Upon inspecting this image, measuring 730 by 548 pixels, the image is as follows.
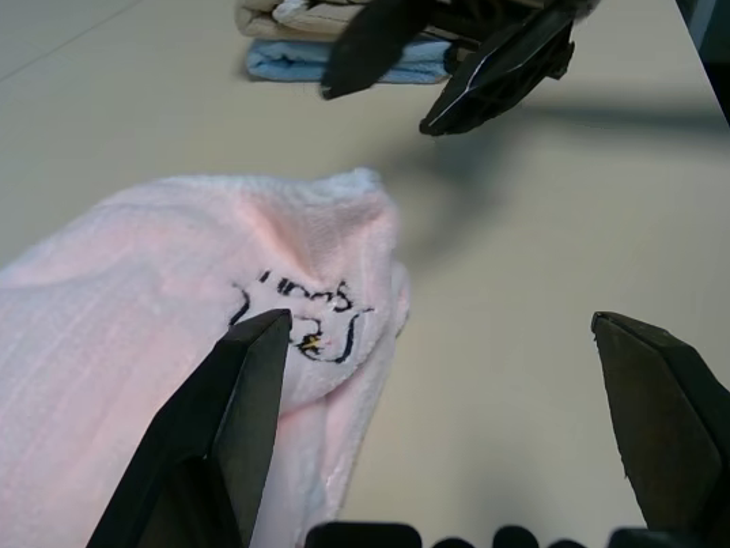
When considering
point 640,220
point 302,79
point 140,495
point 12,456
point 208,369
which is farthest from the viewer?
point 302,79

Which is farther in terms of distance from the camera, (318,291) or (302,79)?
(302,79)

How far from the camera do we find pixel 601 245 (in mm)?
260

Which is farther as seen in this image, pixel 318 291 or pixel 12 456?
pixel 318 291

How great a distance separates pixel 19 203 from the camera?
1.088 feet

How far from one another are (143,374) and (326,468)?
6.7 centimetres

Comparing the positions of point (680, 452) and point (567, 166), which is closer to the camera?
point (680, 452)

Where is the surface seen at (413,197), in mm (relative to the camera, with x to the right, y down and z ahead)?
(27, -42, 301)

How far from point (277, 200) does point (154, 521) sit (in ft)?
0.50

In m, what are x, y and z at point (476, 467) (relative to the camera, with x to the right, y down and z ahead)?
(0.038, 0.066, 0.183)

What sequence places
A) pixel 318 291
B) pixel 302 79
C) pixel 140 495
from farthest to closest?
pixel 302 79 > pixel 318 291 > pixel 140 495

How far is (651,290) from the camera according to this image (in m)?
0.23

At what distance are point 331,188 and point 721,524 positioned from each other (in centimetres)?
15.4

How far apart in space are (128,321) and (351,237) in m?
0.08

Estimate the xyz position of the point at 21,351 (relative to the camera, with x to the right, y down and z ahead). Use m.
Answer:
(-0.101, 0.023, 0.164)

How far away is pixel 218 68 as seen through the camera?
1.528ft

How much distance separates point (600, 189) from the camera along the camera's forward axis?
0.29 meters

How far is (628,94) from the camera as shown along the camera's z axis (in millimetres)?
375

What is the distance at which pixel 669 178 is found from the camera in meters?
0.30

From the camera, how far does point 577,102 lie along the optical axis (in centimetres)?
37.0

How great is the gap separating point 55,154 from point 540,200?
0.32 m

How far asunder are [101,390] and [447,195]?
204 millimetres

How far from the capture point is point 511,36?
0.648 ft
